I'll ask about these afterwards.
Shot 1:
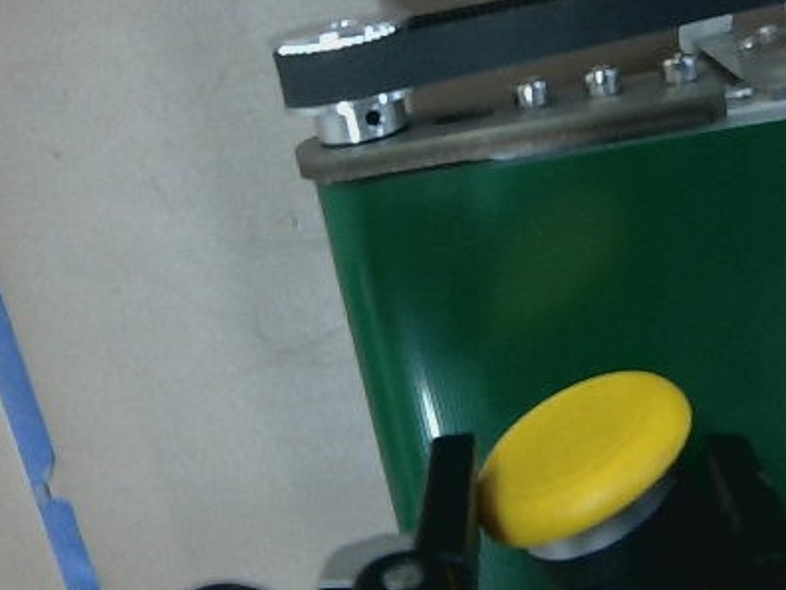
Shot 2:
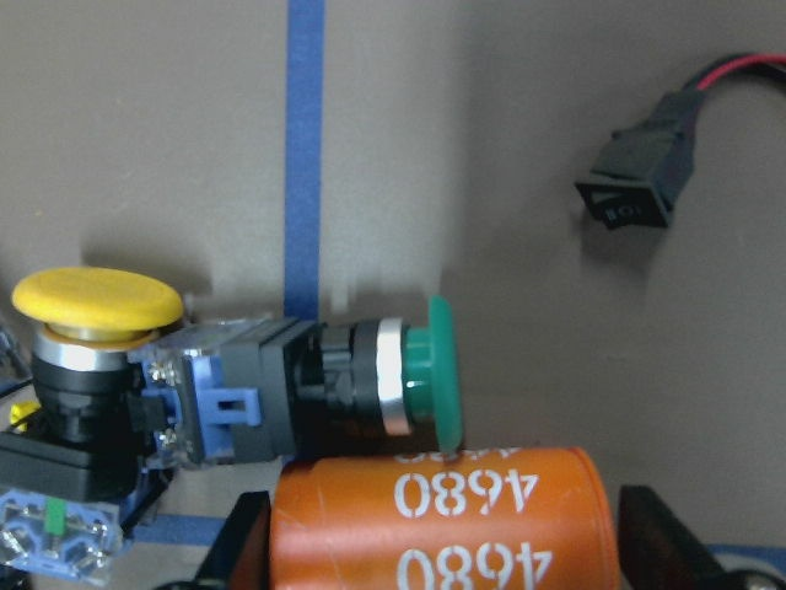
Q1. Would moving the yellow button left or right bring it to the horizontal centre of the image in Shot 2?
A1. Right

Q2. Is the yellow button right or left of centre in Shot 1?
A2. Right

